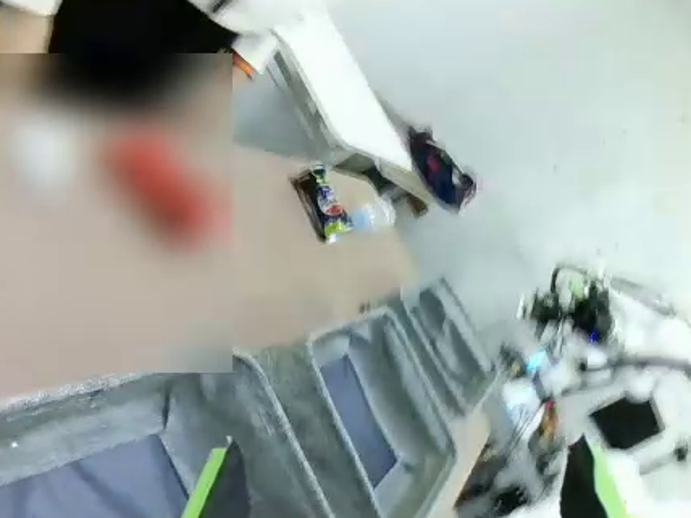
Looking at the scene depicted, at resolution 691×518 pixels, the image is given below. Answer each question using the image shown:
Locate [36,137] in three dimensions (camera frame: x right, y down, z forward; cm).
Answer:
(-26.7, -10.8, 45.2)

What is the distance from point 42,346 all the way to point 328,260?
0.533 metres

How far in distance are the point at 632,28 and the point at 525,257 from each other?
1709 millimetres

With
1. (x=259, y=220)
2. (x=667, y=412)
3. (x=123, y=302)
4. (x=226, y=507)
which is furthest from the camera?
(x=667, y=412)

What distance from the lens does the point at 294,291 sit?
0.727 m

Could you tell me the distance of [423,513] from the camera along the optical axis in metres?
0.562

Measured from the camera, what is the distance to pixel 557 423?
7.797 feet

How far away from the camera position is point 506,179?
12.025 feet

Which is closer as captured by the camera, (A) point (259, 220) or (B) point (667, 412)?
(A) point (259, 220)

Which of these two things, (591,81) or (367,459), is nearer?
(367,459)

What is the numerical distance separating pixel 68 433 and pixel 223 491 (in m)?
0.269

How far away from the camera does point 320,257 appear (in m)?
0.843

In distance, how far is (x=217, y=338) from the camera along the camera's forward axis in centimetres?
54.4

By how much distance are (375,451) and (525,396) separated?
150.8cm

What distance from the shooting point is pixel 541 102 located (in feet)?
11.703

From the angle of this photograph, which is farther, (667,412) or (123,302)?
(667,412)

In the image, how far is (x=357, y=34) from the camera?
9.414ft

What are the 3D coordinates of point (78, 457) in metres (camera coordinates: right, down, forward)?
(-0.174, 0.124, 0.335)

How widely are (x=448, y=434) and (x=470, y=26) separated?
9.426ft

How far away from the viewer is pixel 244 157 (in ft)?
2.589

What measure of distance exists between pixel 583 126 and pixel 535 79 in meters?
0.443

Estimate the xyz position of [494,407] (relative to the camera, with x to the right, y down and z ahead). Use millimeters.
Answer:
(527, 522, 1978)

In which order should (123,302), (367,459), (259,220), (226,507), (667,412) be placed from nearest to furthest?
1. (226,507)
2. (123,302)
3. (367,459)
4. (259,220)
5. (667,412)
